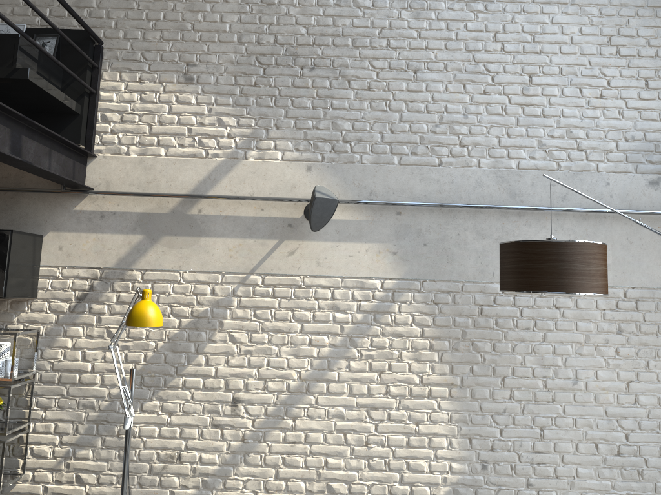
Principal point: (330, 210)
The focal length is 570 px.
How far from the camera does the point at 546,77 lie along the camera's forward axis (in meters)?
4.05

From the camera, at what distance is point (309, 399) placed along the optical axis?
376cm

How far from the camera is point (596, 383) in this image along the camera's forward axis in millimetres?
3769

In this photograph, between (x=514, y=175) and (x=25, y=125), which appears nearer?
(x=25, y=125)

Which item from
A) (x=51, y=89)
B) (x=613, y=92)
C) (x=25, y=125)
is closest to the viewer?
(x=25, y=125)

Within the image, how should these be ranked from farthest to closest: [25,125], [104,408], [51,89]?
[104,408] > [51,89] > [25,125]

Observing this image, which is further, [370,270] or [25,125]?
[370,270]

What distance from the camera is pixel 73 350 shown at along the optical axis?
3806 mm

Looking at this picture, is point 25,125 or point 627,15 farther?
point 627,15

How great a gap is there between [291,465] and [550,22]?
3.55m

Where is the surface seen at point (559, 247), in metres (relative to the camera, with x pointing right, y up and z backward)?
(1.16, -0.19, -2.90)

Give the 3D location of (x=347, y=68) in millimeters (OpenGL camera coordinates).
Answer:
(122, 1010, -4063)

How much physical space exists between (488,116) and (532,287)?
4.95 ft

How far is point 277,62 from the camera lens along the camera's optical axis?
13.3 ft

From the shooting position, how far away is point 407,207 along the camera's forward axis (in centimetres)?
392

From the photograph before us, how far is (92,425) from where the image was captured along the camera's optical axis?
147 inches

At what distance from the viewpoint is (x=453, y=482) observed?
12.1 ft

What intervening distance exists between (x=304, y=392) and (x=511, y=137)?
2.25 m

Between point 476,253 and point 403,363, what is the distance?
0.89 m

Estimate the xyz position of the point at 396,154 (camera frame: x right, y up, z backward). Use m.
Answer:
(0.46, 0.39, -3.98)

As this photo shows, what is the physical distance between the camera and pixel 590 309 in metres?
3.84

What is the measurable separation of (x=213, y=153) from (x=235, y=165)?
0.18 meters

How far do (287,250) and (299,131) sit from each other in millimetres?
838
